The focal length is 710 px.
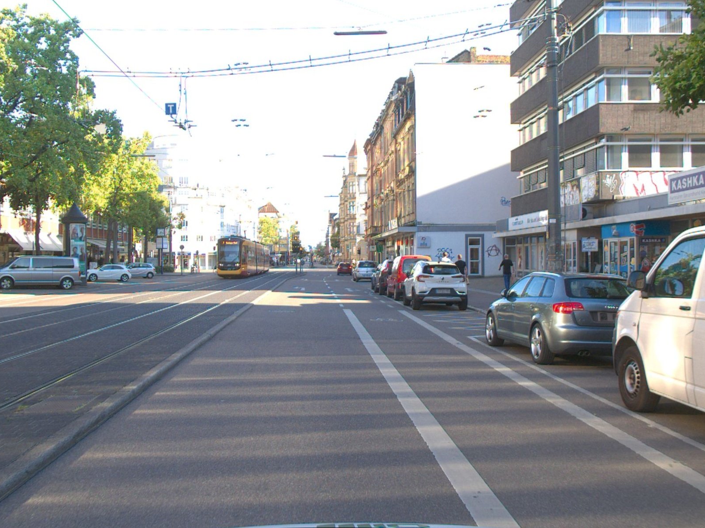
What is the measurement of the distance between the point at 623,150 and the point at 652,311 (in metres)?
28.5

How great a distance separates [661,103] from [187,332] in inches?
401

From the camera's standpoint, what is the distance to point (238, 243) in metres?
60.5

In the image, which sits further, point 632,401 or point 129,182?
point 129,182

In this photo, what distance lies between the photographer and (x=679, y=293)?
7345 mm

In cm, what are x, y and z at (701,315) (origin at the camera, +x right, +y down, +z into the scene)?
(313, 44, 647)

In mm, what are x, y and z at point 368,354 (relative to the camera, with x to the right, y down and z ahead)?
(262, 1435, 11795)

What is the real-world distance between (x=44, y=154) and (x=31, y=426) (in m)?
44.8

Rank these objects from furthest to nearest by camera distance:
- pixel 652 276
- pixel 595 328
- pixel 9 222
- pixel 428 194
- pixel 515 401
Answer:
1. pixel 9 222
2. pixel 428 194
3. pixel 595 328
4. pixel 515 401
5. pixel 652 276

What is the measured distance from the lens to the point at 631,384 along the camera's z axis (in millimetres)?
7904

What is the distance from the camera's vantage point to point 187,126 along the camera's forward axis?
869 inches

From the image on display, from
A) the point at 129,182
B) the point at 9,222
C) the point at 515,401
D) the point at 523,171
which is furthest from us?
the point at 129,182

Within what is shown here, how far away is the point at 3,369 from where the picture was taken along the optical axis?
9.54 metres

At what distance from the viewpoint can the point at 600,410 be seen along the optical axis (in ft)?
25.2

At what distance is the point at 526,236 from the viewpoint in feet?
144

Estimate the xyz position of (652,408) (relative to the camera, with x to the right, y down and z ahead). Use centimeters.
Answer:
(316, 146, 759)

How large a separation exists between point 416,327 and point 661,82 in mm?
7691

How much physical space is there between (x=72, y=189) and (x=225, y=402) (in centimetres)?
5322

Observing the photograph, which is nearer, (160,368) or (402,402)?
(402,402)

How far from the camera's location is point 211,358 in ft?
36.4

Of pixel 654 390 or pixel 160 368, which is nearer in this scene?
pixel 654 390

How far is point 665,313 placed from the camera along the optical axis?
7131 millimetres

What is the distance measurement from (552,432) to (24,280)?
4111 centimetres
